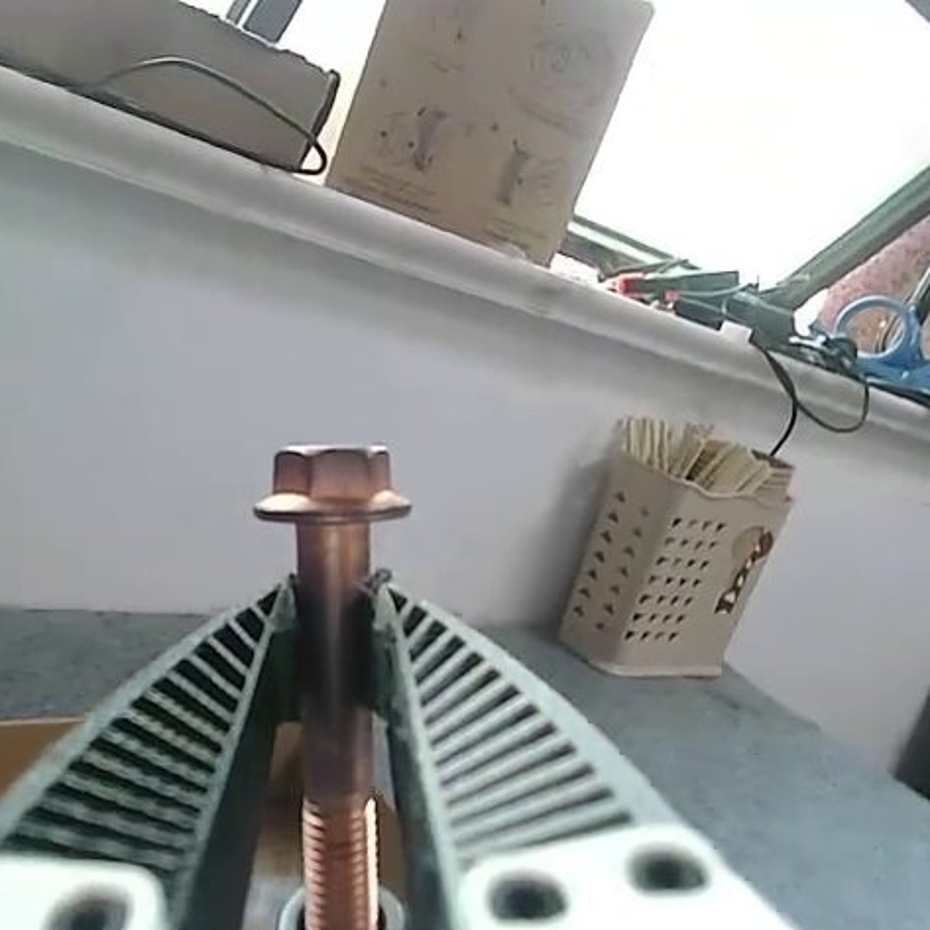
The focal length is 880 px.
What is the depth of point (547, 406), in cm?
60.7
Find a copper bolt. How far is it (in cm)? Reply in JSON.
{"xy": [331, 490], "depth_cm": 11.7}
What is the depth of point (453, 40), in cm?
49.9
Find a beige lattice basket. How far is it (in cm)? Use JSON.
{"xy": [675, 555], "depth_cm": 59.8}
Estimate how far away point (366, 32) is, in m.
0.49
